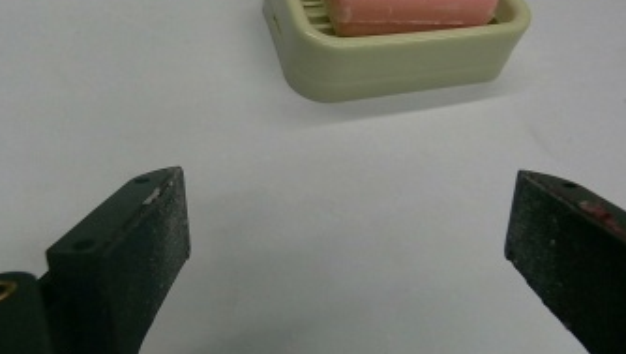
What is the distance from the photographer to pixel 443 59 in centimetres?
19.1

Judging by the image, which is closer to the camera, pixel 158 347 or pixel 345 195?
pixel 158 347

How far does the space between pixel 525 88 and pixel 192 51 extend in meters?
0.18

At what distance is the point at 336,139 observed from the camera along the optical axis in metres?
0.18

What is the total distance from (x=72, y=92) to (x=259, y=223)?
105 millimetres

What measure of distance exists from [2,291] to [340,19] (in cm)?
16.0

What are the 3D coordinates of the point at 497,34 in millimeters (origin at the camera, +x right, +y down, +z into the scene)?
(86, -67, 189)

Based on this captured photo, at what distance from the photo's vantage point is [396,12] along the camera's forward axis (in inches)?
7.08

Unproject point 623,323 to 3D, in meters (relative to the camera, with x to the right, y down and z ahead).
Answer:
(0.051, 0.024, 0.067)

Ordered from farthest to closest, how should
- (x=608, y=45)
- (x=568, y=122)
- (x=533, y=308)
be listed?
(x=608, y=45), (x=568, y=122), (x=533, y=308)

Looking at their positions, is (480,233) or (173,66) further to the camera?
(173,66)

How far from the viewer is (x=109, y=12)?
0.673ft

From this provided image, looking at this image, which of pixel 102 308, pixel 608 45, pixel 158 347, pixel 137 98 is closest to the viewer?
pixel 102 308

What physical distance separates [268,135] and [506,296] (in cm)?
11.7

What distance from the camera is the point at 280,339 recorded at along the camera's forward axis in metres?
0.14

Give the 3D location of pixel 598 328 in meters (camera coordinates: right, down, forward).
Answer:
(0.050, 0.026, 0.072)

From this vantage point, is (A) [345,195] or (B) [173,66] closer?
(A) [345,195]

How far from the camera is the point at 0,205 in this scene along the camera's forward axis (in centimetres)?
15.0

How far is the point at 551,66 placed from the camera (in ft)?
0.76

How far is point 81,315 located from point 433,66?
0.18 metres

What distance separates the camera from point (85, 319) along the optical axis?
6.5 centimetres

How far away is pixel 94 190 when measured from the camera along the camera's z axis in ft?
0.52

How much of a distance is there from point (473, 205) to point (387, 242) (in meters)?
0.04
